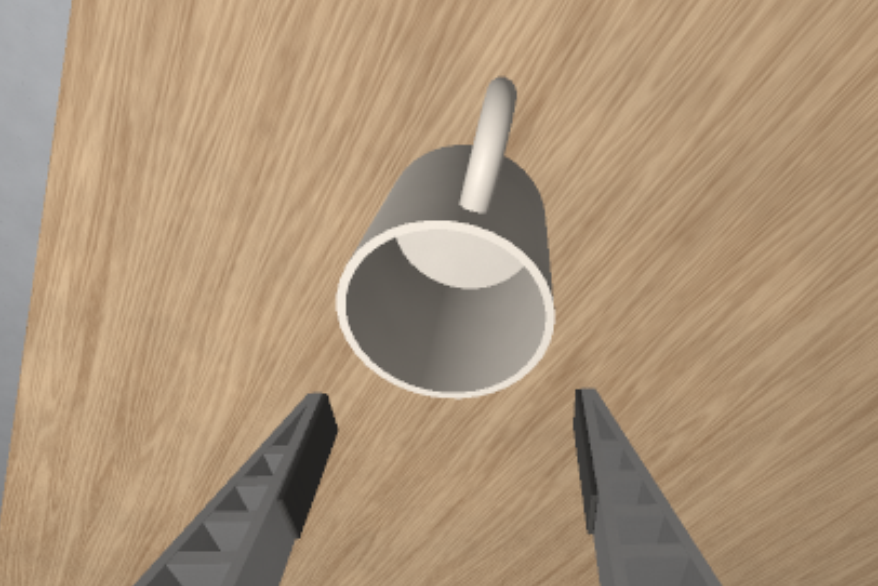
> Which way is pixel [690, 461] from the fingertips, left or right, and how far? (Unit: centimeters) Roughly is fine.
Right by 13 centimeters.
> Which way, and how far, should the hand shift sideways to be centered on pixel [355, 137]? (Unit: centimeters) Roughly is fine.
Left by 5 centimeters.
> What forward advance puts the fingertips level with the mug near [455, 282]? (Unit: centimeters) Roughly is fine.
12 centimeters.
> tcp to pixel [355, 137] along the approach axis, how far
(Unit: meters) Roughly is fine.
0.13 meters.
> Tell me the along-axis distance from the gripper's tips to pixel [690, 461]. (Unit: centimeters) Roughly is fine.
12 centimeters.
